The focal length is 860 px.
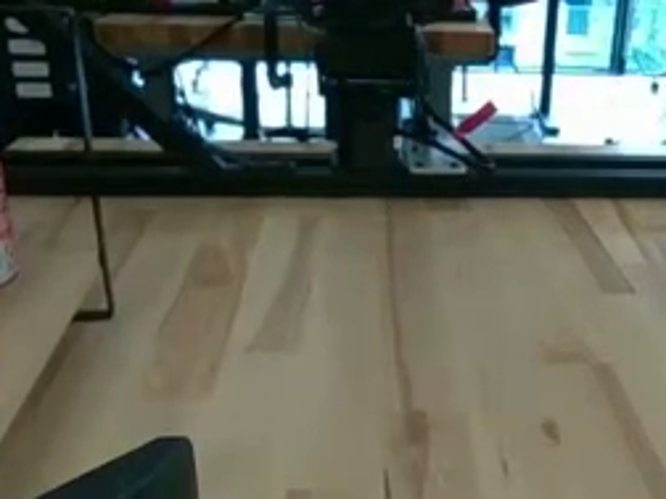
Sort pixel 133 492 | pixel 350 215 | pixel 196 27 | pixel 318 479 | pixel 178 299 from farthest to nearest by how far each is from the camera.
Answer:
1. pixel 196 27
2. pixel 350 215
3. pixel 178 299
4. pixel 318 479
5. pixel 133 492

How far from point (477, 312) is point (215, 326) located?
0.17 m

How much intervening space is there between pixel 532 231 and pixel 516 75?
348.7 cm

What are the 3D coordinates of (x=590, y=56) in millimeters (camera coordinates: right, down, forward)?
(1208, -897, 3980)

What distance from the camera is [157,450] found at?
0.335ft

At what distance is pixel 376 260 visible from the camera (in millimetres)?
637

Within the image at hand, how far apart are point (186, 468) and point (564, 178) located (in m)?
0.72

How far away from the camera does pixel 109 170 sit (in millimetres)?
794

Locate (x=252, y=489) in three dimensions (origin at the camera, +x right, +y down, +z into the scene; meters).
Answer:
(-0.036, 0.108, 0.383)

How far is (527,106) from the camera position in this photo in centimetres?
381.6

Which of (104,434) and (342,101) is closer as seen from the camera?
(104,434)

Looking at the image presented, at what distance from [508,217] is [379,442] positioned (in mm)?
354

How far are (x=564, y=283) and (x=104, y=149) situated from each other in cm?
45.9

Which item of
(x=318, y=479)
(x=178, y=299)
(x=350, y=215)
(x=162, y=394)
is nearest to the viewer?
(x=318, y=479)

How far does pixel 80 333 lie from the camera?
1.744 feet

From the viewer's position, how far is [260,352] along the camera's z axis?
50.5 cm

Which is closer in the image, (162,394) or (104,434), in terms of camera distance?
(104,434)

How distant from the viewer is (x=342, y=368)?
48.6 cm

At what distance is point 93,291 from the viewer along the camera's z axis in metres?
0.57

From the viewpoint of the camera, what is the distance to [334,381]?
0.47 m

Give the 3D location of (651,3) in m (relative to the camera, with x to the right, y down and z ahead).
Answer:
(1.446, -1.112, 3.847)

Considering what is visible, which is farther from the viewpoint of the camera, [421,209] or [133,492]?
[421,209]
